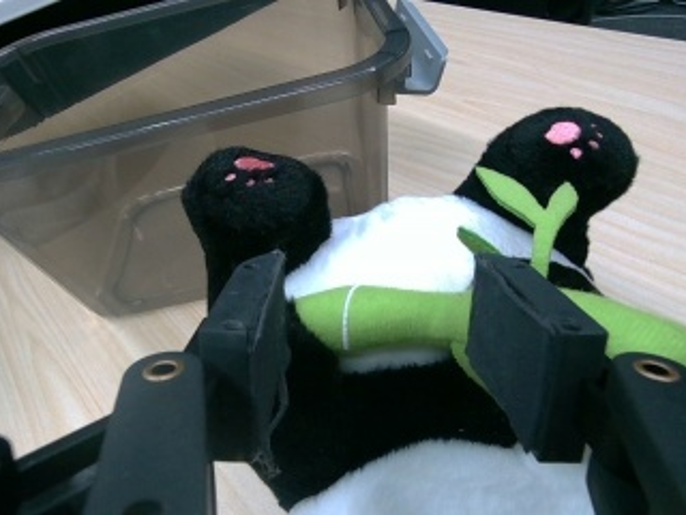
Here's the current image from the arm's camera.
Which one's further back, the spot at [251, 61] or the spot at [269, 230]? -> the spot at [251, 61]
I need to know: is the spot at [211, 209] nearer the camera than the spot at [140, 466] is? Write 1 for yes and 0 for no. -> 0
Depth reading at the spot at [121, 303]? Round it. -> around 11 inches
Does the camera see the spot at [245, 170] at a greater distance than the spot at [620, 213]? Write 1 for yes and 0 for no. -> 0
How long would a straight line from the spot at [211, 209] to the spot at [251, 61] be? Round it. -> around 9 inches
